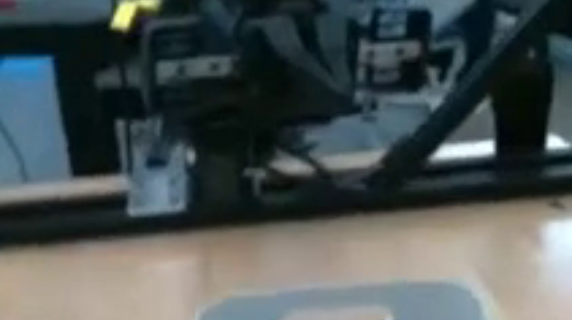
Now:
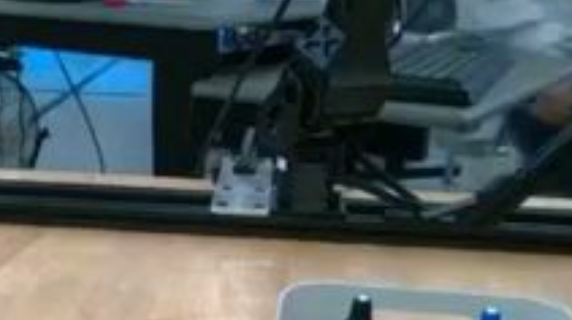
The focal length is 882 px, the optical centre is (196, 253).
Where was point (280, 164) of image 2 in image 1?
[190, 155]
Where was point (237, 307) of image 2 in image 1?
[165, 315]
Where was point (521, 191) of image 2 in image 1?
[425, 150]
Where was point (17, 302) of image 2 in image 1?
out of view
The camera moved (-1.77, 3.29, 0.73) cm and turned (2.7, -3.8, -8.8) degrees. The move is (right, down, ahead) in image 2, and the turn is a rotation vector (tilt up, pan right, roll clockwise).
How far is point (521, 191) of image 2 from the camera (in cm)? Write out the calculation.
Same point in image 1: (425, 150)
Lens distortion: small
Corrected for the turn = (425, 150) rotated by (-2.7, 3.8, 8.8) degrees = (498, 231)
Disparity in y = 231 − 191 = 40 px
Pixels from centre = 231 − 253 = -22 px
Depth = (focal length × move down − pixels from centre × move ahead) / disparity = (882 × 3.29 − (-22) × 0.73) / 40 = (2901.78 − (-16.06)) / 40 = 2917.84 / 40 = 72.9 cm
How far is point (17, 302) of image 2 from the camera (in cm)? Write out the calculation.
Same point in image 1: out of view, so can't triangulate
Depth by eye ≈ 60.7 cm
